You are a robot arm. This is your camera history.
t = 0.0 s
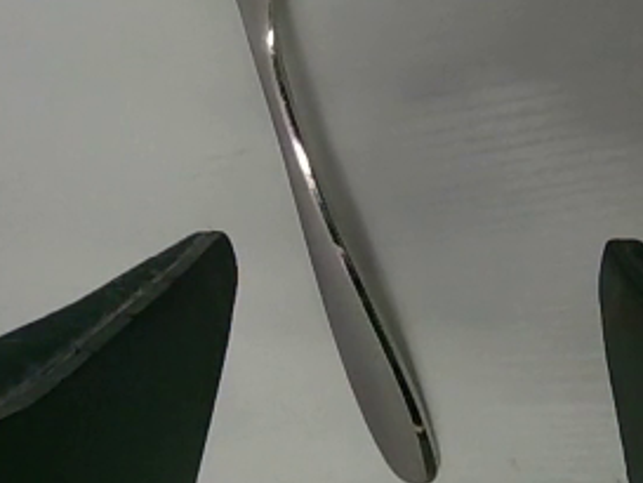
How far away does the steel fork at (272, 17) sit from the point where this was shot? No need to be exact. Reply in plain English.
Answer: Approximately 0.18 m.
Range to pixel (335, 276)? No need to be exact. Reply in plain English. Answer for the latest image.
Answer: Maybe 0.21 m.
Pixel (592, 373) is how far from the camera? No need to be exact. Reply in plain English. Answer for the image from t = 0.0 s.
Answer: 0.19 m or so.
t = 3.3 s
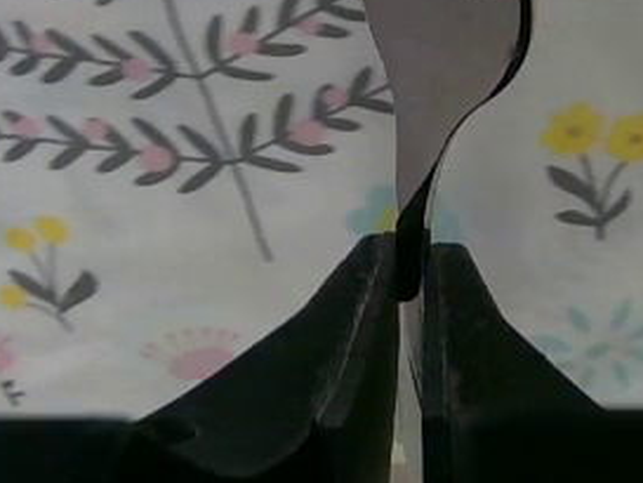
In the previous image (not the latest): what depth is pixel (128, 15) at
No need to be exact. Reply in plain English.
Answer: I'd say 0.19 m.
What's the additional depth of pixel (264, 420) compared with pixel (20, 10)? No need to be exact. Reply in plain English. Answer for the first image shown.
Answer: Just about 0.04 m.
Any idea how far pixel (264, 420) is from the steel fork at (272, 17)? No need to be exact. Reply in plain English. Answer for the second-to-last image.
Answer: That's roughly 0.11 m.
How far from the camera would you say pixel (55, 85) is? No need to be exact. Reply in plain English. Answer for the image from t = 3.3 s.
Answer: It's roughly 0.20 m from the lens.
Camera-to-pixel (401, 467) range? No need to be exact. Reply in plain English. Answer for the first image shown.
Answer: I'd say 0.23 m.
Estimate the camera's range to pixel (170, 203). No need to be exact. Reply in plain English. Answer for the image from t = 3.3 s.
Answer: Looks like 0.22 m.
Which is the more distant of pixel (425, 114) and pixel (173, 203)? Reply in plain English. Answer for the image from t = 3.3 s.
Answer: Pixel (173, 203).
